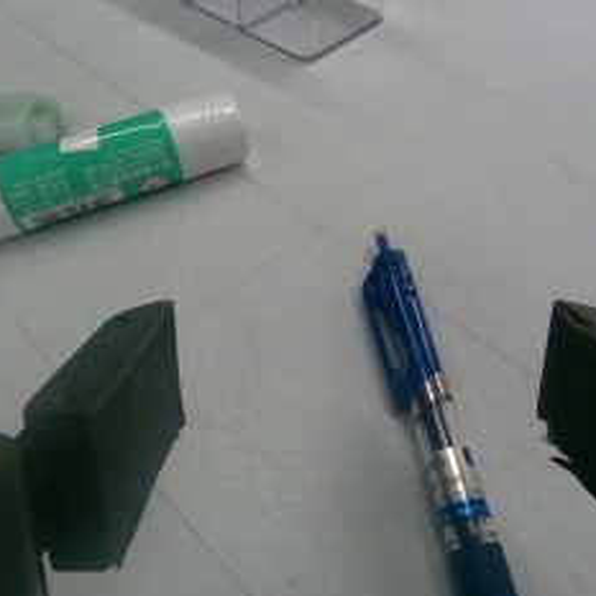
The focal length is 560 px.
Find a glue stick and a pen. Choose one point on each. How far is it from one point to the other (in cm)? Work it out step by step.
Glue stick: at (31, 188), depth ≈ 17.3 cm
Pen: at (479, 569), depth ≈ 11.8 cm
Difference across the image ≈ 15.4 cm
Depth difference = 17.3 - 11.8 = 5.5 cm
Straight-line distance = √(difference across the image² + depth difference²) = √(15.4² + 5.5²) = 16.4 cm
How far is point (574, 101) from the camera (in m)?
0.230
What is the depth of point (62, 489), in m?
0.067
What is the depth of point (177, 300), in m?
0.172
